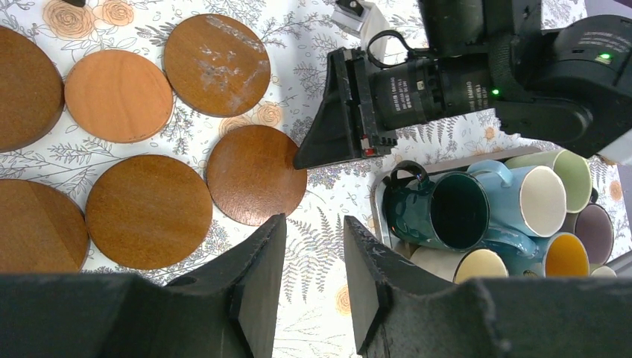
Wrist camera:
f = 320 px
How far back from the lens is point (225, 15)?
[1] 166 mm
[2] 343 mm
2
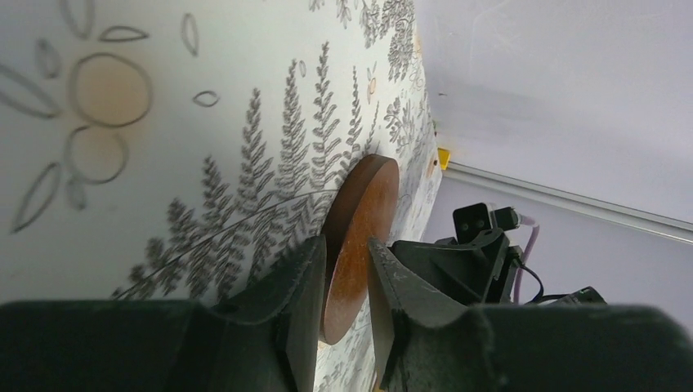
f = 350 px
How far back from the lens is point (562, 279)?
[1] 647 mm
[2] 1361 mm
1
